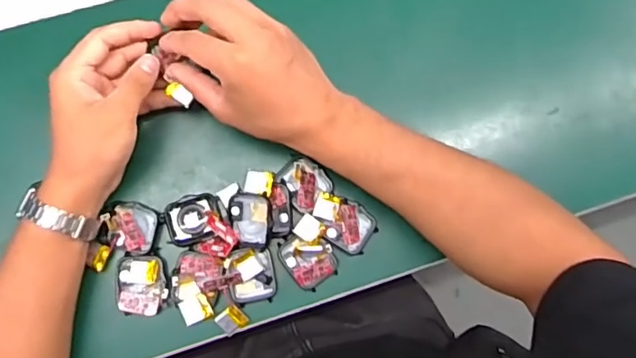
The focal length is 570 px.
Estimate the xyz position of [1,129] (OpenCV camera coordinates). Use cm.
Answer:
(-26.9, -4.2, 48.2)

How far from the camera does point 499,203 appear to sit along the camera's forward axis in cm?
40.8

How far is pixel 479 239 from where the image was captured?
411 mm

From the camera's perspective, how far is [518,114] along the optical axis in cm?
49.6

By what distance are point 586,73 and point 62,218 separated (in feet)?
1.469

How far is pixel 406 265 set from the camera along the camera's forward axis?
461mm

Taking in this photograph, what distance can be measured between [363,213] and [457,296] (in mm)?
285

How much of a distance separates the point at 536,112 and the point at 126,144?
0.342 meters

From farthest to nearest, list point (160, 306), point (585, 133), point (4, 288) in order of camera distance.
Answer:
point (585, 133) > point (160, 306) > point (4, 288)

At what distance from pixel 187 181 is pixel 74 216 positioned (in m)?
0.094

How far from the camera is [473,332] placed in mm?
649

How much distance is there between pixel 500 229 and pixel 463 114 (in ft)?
0.434

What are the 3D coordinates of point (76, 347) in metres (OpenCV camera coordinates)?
(-0.184, 0.129, 0.432)

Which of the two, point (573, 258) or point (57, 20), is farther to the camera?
point (57, 20)

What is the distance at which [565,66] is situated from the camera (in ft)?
1.661

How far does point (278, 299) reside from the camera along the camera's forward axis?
456 millimetres

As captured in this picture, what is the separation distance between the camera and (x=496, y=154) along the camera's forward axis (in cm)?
49.0

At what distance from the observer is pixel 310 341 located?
0.649m

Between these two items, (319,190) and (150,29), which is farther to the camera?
(319,190)

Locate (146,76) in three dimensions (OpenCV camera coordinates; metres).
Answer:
(-0.126, -0.075, 0.416)

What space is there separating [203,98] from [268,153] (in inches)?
3.35

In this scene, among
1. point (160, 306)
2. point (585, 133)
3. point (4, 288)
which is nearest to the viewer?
point (4, 288)

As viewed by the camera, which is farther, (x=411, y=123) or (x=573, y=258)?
(x=411, y=123)
